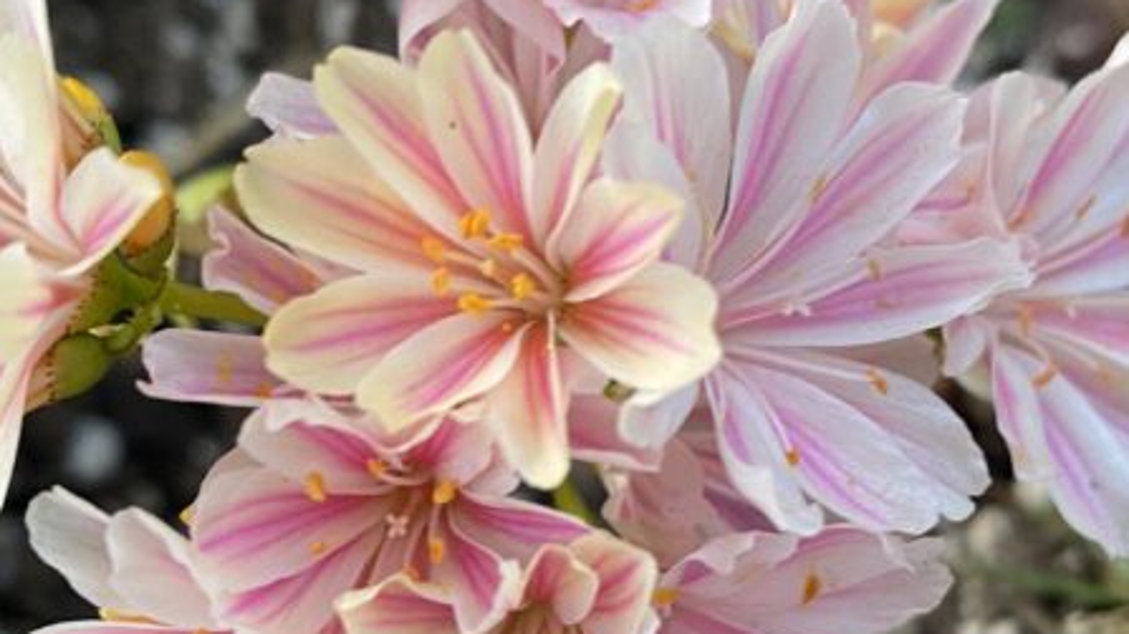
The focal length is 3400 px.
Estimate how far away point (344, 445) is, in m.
0.20
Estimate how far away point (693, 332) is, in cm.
19.4
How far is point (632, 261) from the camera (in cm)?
19.6
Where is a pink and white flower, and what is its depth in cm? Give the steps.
Position in the image: (812, 266)
Edges: (766, 39), (887, 529)
Span in the image = √((887 − 766)² + (529 − 39)²) = 505 px
Real span ≈ 3.1 cm
Distance = focal length × real span / span in the image = 3400 × 3.1 / 505 = 20.9 cm
